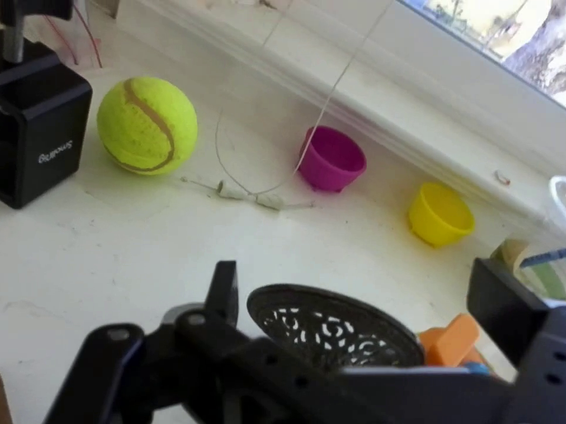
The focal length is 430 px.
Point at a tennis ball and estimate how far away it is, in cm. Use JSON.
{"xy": [148, 125], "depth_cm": 26.5}
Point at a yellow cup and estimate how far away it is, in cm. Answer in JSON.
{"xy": [434, 218], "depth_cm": 38.4}
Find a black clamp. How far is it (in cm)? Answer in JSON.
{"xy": [52, 141], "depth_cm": 22.9}
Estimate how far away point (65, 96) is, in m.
0.221
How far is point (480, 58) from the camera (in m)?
0.424
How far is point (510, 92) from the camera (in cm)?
43.1
